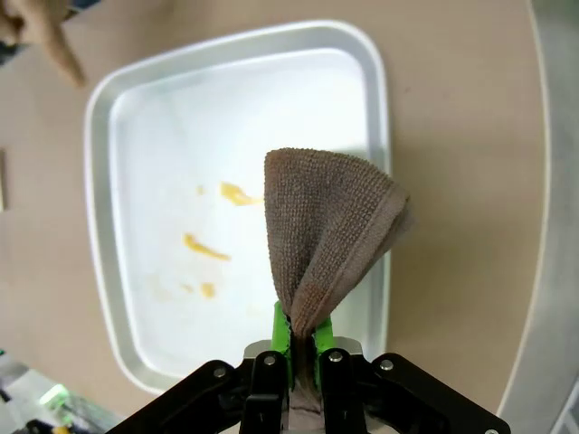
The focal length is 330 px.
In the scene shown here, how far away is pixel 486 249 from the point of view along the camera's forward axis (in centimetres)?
21.9

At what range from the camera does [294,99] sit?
25.4 centimetres

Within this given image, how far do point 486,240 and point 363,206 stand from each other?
16.2cm

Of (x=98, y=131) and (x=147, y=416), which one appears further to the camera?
(x=98, y=131)

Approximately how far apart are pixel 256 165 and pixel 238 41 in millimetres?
107

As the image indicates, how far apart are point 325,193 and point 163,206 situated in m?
0.22

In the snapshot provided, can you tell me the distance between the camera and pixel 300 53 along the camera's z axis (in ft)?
0.81

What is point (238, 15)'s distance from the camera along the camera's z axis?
252mm

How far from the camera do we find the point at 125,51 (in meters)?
0.30

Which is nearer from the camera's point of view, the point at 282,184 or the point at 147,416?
the point at 147,416

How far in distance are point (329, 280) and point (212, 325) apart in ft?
0.70

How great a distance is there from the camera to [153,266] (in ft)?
1.02

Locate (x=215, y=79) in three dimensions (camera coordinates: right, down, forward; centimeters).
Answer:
(-6.0, -13.3, 27.3)

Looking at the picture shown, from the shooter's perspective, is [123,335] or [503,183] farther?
[123,335]

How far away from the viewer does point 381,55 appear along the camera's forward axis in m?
0.23

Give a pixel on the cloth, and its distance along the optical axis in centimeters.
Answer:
[330,227], 12.2 centimeters

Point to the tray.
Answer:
(102,173)

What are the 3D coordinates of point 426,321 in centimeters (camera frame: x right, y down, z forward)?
(11.8, 7.7, 24.5)

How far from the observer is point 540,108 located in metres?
0.18
